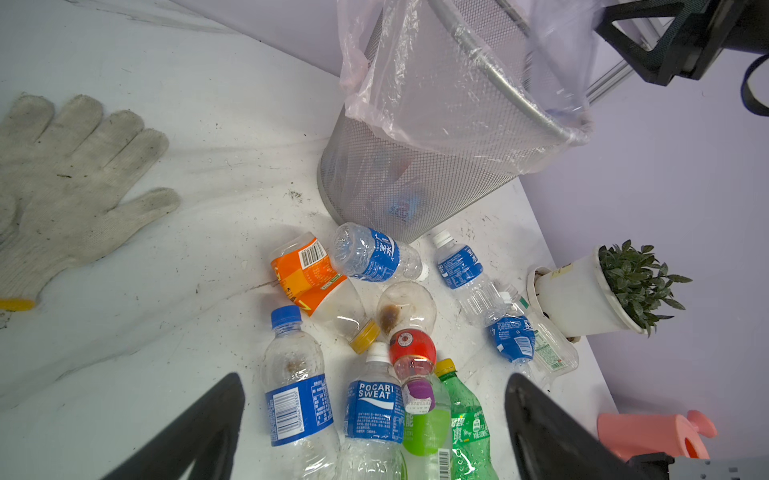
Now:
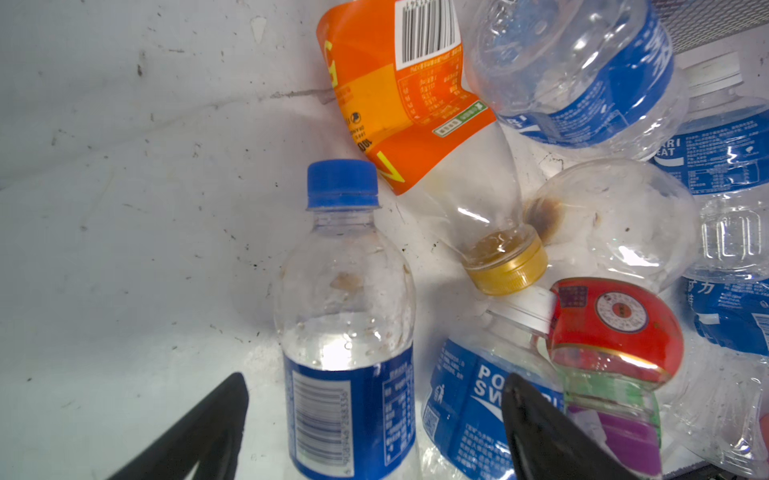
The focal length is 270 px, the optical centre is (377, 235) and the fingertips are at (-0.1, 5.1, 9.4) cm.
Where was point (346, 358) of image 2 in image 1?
[294, 380]
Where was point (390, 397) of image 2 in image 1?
[315, 393]
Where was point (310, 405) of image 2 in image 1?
[280, 405]
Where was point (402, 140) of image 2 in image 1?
[308, 293]
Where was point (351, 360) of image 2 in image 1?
[296, 380]
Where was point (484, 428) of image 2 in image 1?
[367, 410]
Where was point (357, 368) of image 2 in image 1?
[299, 381]
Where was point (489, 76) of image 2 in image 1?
[338, 264]
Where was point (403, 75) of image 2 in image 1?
[305, 270]
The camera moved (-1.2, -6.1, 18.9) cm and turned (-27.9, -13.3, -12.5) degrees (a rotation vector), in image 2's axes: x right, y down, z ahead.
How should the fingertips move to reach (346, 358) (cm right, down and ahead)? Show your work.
In image 1: (294, 380)
Lens distortion: small, but non-square pixels can throw off triangulation
Depth ≈ 9.4 cm
Right of the camera ≈ -1.1 cm
Down from the camera ≈ 4.0 cm
From the fingertips = (right, down, depth) − fingertips = (-1.1, 4.0, 9.4) − (-0.1, 5.1, 9.4) = (-1.0, -1.1, 0.0) cm
If I closed now, would that point be between the fingertips? maybe
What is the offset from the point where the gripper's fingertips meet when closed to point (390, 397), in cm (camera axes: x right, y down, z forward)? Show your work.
In image 1: (315, 393)
Lens distortion: small
With the camera's turn undone = (315, 393) rotated by (27.9, 13.3, 12.5) degrees = (369, 237)
Disparity in y = 237 − 397 = -160 px
Pixels from centre = 237 − 235 = 2 px
Depth = (focal length × move down − pixels from centre × move ahead) / disparity = (270 × (-6.1) − 2 × 18.9) / (-160) = (-1647 − 37.8) / (-160) = -1684.8 / (-160) = 10.5 cm
Right of the camera ≈ 0.5 cm
Down from the camera ≈ 5.8 cm
From the fingertips = (right, down, depth) − fingertips = (0.5, 5.8, 10.5) − (-0.1, 5.1, 9.4) = (0.6, 0.7, 1.1) cm
If I closed now, would that point be between the fingertips? maybe
